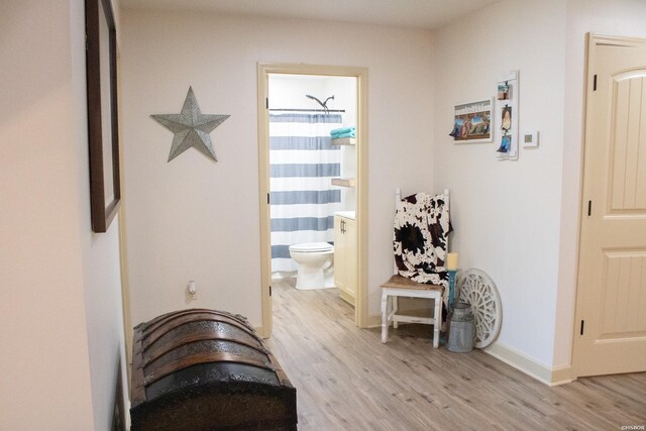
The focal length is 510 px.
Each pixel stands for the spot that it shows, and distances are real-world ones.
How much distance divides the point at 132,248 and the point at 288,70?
179cm

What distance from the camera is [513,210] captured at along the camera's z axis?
348 centimetres

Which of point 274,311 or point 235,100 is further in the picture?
point 274,311

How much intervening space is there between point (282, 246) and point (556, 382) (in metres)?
3.47

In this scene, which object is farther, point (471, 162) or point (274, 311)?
point (274, 311)

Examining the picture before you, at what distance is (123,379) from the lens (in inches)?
97.0

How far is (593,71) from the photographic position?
10.0 feet

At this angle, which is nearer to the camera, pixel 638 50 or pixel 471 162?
pixel 638 50

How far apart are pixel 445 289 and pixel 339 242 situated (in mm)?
1482

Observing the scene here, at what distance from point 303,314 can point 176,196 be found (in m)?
1.63

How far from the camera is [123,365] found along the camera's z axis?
2604 millimetres

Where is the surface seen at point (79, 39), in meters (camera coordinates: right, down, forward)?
(-0.56, -0.40, 1.18)

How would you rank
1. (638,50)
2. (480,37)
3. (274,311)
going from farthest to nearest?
(274,311) > (480,37) > (638,50)

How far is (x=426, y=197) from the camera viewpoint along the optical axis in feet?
13.8

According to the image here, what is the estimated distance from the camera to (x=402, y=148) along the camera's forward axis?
4.36 metres

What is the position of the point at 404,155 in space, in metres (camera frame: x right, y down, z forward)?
(0.69, -0.51, 4.37)

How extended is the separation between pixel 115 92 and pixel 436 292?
266 cm

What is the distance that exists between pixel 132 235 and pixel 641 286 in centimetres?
347

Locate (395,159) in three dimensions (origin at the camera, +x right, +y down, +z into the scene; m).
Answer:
(0.61, -0.47, 4.35)

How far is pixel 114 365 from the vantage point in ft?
6.39

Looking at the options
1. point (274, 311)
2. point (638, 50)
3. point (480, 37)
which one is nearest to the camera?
point (638, 50)

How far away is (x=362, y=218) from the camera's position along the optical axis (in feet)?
14.1

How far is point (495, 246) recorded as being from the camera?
368 cm
